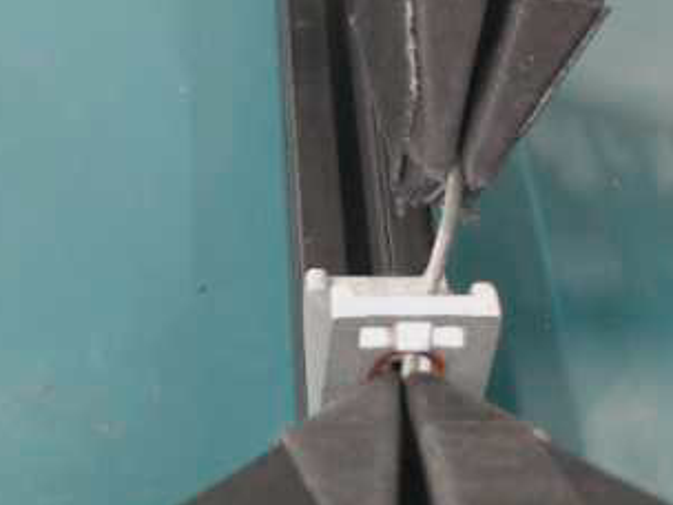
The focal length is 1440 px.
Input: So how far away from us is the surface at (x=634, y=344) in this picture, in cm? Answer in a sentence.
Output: The depth is 24.2 cm.
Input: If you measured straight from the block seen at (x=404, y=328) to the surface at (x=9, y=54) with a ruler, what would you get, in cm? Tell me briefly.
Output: Around 13.3 cm, point to point.
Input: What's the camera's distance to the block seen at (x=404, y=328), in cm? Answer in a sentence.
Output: I'd estimate 17.2 cm.
